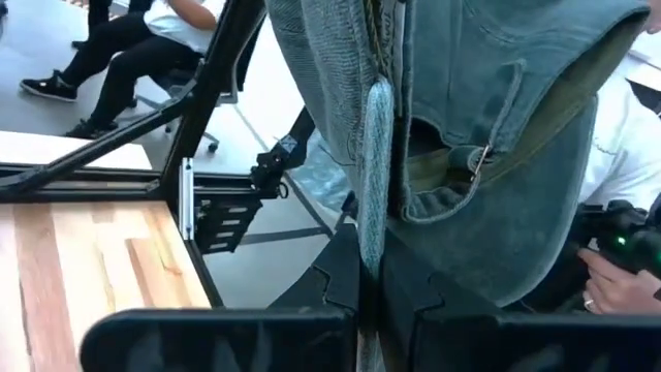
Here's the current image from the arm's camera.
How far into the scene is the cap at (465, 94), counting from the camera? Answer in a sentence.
The cap at (465, 94) lies at roughly 14.4 cm from the camera.

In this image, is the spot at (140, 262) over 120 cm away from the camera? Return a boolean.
False

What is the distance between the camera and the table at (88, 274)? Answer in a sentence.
Measured from the camera, the table at (88, 274) is 48.4 cm away.

